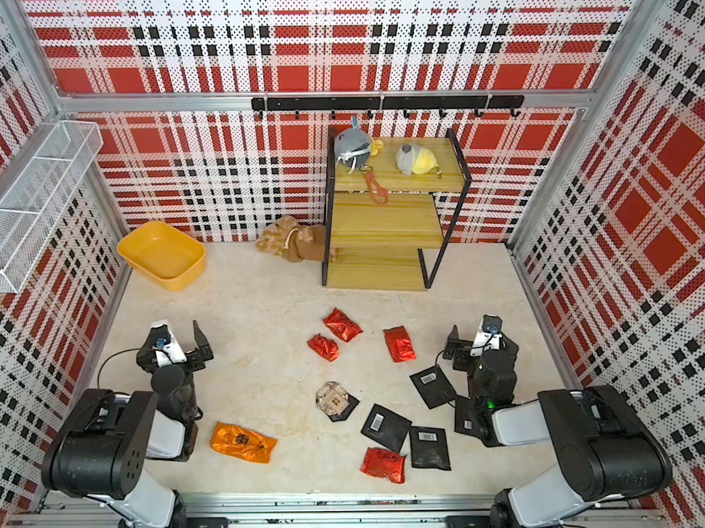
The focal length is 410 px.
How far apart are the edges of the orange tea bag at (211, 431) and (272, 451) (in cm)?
13.7
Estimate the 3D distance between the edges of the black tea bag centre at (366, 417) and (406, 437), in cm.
9.2
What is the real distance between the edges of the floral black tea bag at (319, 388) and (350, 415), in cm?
8.9
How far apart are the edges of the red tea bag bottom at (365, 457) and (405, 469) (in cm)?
8.2
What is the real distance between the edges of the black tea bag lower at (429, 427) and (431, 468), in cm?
8.1
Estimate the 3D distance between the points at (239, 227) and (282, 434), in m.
0.649
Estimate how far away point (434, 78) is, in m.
0.900
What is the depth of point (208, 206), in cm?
120.1
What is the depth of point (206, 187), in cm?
114.3
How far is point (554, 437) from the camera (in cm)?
51.0
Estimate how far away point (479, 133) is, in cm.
101.0
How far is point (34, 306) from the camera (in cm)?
86.3
